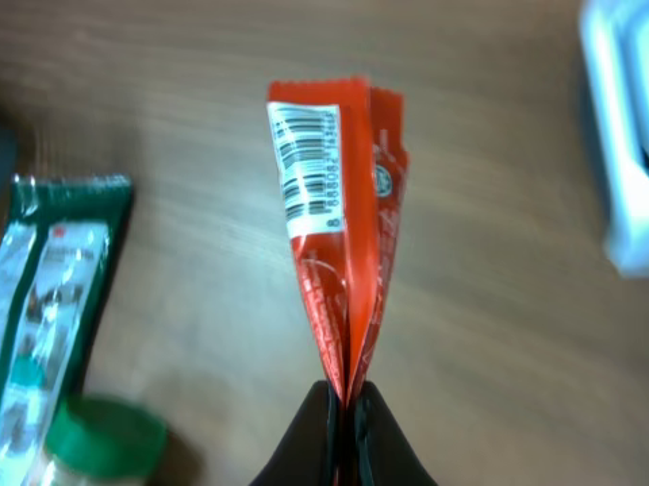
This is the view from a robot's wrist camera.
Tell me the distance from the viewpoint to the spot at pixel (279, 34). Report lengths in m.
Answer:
0.37 metres
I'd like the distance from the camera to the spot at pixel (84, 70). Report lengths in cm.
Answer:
45 centimetres
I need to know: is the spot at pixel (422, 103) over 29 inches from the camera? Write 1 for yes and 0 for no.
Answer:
0
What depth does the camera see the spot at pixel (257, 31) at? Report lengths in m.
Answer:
0.38 metres
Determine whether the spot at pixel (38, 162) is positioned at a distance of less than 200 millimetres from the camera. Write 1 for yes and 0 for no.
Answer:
0
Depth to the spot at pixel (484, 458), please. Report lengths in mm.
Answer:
234 millimetres
